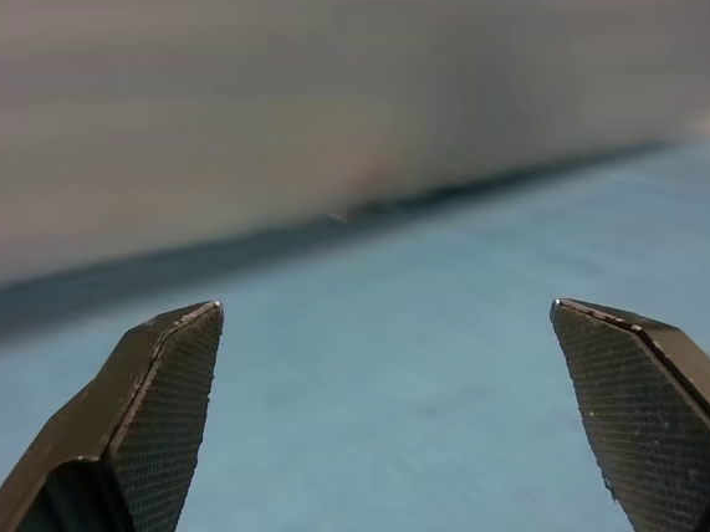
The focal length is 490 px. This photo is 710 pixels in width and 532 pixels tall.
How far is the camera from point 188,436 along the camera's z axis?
84 mm

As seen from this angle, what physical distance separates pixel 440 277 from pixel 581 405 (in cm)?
31.1

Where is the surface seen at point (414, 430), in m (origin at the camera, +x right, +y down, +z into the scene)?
(0.029, 0.082, 0.241)

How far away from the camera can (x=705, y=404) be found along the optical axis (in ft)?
0.21

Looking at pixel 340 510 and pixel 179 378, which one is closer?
pixel 179 378

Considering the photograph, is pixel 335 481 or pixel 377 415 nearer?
pixel 335 481

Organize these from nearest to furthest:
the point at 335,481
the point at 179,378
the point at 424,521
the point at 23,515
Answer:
the point at 23,515
the point at 179,378
the point at 424,521
the point at 335,481

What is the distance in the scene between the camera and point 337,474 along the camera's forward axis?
8.75 inches

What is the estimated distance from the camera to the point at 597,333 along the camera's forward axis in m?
0.09

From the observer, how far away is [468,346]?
1.003 ft

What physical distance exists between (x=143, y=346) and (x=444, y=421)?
0.20 m

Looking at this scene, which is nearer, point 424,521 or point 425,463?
point 424,521

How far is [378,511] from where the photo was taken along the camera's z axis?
20.1 cm

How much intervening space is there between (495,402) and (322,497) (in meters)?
0.10

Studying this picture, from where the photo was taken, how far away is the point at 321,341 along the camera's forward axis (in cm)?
33.6

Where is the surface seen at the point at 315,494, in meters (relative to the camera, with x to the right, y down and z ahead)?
(-0.018, 0.101, 0.213)

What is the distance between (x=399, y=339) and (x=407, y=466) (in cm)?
11.2

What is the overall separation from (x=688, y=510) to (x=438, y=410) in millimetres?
192

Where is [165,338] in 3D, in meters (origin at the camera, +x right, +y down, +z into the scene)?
(-0.031, 0.012, 0.078)

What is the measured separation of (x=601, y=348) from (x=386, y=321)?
10.46 inches

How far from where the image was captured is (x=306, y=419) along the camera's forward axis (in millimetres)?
260

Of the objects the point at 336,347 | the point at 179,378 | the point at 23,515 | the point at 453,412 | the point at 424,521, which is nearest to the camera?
the point at 23,515

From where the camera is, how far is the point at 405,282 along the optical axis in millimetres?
406
